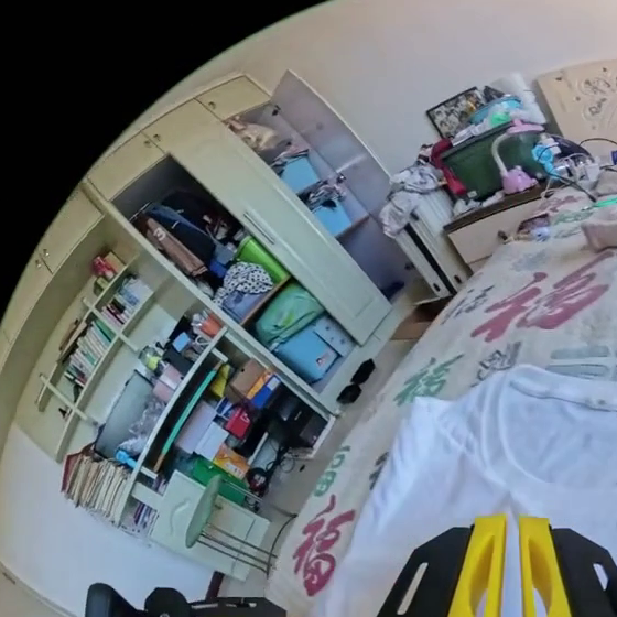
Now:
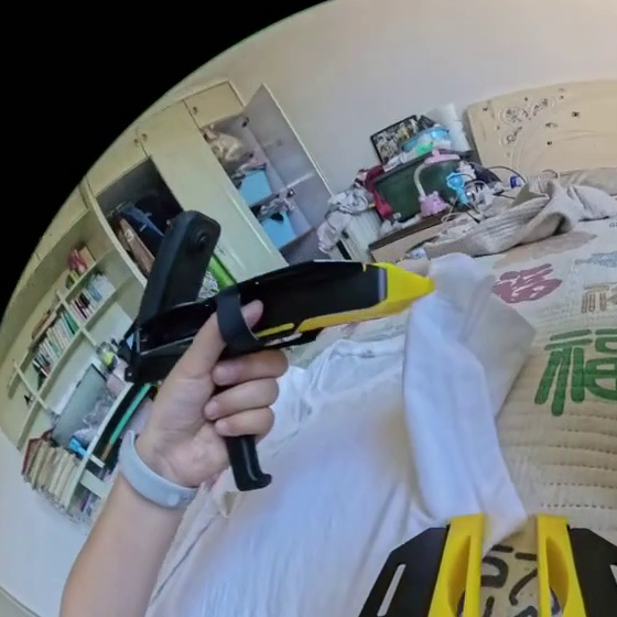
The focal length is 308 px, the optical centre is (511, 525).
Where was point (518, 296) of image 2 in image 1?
out of view
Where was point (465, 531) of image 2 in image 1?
moved
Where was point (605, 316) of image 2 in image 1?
out of view
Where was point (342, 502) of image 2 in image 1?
out of view
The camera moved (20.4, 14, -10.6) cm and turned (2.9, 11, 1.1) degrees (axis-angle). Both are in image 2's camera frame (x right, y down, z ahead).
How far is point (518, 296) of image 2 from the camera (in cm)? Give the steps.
Match in image 1: out of view, so can't triangulate
Depth by eye ~ 31.0 cm
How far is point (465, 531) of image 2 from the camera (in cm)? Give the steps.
Match in image 1: it moved, so can't triangulate
Depth by eye ~ 10.7 cm
